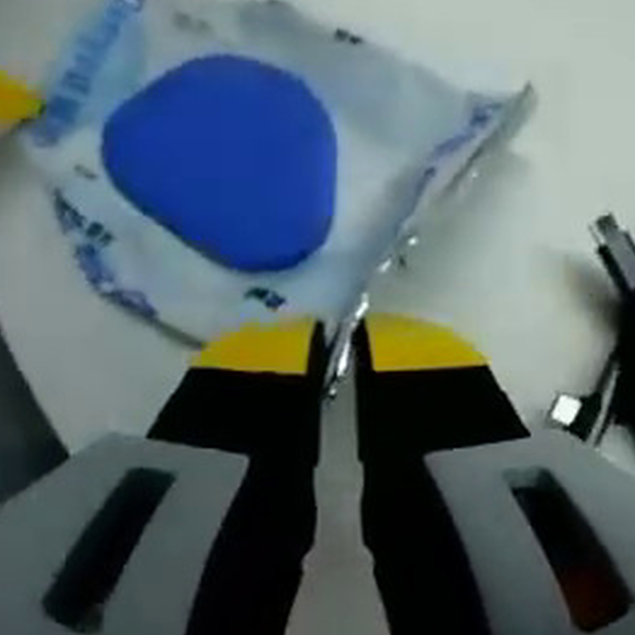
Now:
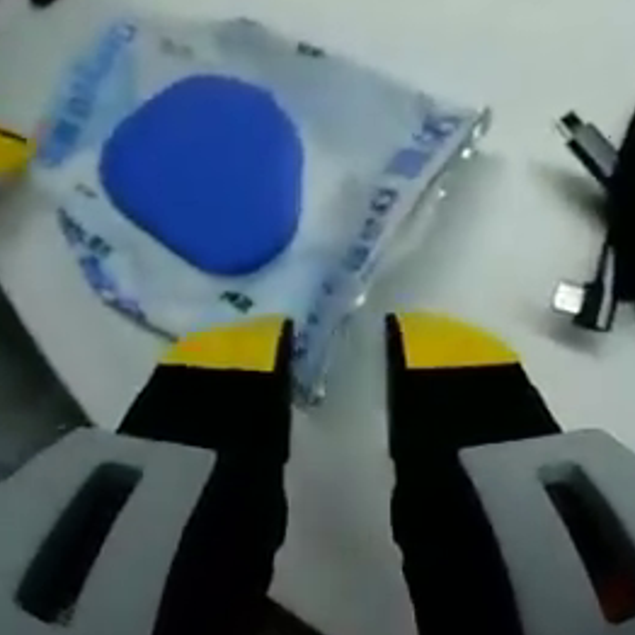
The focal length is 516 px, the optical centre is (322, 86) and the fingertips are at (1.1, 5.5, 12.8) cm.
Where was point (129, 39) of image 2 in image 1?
[138, 10]
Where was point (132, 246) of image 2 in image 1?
[135, 233]
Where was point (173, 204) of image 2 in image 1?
[186, 192]
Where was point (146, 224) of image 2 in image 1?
[154, 211]
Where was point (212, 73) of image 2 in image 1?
[232, 54]
